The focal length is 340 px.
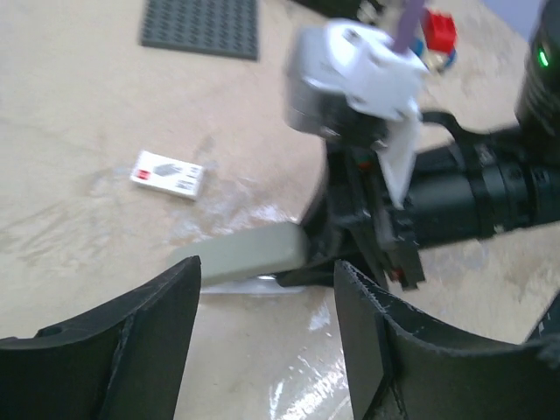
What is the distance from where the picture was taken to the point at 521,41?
21.04 inches

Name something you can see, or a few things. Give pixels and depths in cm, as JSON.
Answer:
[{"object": "stapler", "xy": [249, 255], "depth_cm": 21.9}]

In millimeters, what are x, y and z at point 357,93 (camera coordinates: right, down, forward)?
(24, -41, 116)

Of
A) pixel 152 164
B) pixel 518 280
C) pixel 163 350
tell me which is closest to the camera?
pixel 163 350

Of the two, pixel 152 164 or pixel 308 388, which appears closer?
pixel 308 388

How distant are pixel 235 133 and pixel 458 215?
0.762 feet

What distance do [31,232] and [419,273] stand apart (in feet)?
0.919

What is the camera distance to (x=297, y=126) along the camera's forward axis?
127 millimetres

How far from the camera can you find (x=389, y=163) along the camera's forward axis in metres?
0.149

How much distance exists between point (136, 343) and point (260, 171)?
0.256 metres

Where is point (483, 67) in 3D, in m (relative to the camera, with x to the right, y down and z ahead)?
(0.283, -0.208, 0.483)

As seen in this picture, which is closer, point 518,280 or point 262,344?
point 262,344

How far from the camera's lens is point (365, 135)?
5.10 inches

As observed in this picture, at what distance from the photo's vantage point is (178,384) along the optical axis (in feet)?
0.384

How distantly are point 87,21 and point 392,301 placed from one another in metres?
0.424

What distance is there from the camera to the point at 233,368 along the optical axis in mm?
251

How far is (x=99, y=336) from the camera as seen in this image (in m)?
0.069

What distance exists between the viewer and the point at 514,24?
552 millimetres
